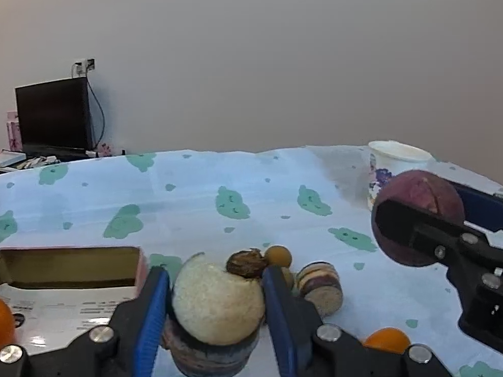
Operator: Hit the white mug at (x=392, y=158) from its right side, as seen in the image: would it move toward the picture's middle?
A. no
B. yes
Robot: B. yes
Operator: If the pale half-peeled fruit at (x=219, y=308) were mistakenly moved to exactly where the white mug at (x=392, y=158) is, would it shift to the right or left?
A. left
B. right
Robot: B. right
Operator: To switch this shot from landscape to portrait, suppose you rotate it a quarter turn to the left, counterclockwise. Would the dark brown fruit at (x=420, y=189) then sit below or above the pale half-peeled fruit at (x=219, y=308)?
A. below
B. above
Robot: B. above
